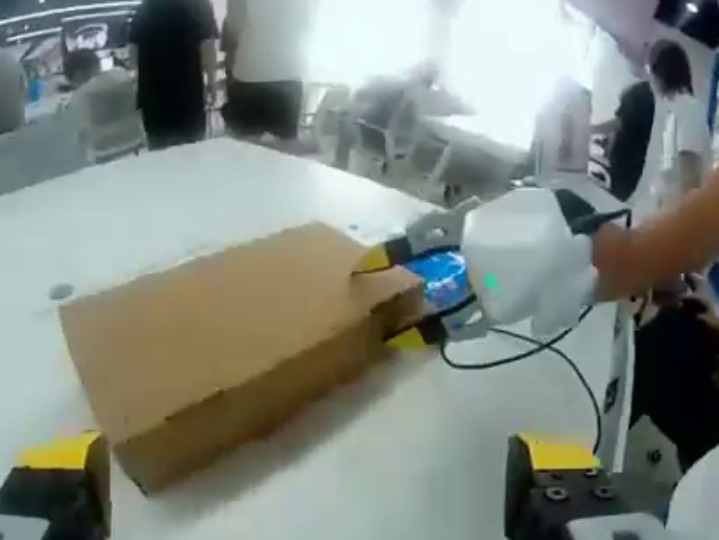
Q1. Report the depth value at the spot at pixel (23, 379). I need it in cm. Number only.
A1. 25.0

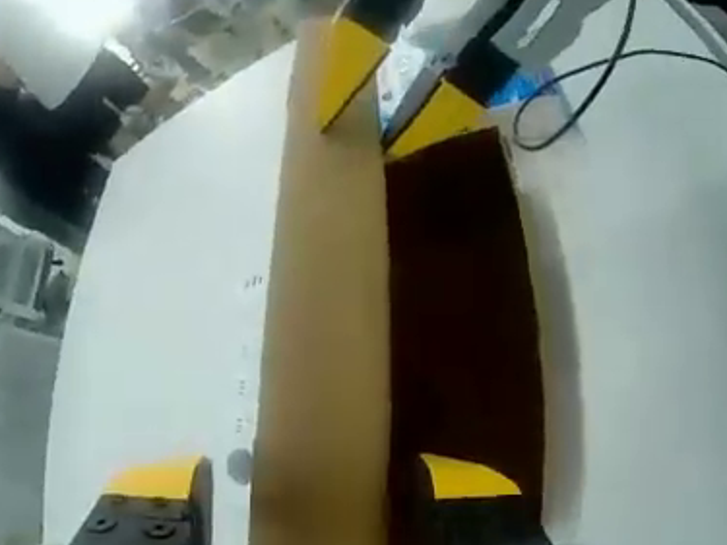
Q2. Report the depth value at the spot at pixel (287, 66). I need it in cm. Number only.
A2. 62.4

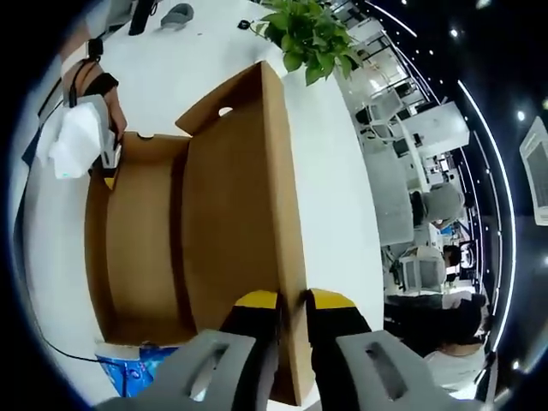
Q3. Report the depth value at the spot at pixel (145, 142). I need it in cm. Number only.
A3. 20.1

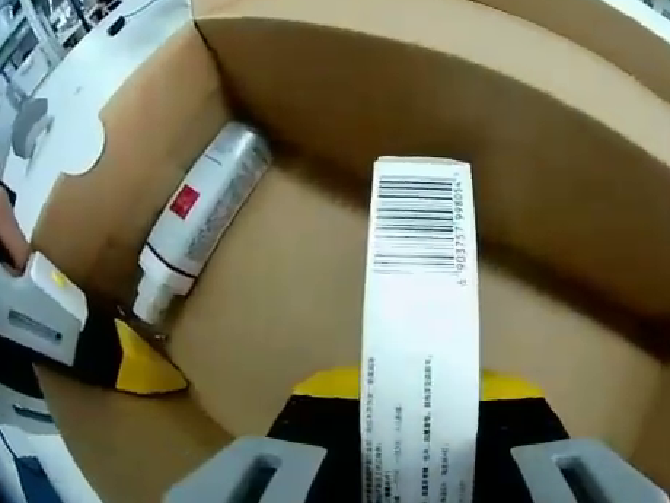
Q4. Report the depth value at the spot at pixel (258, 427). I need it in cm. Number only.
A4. 12.7

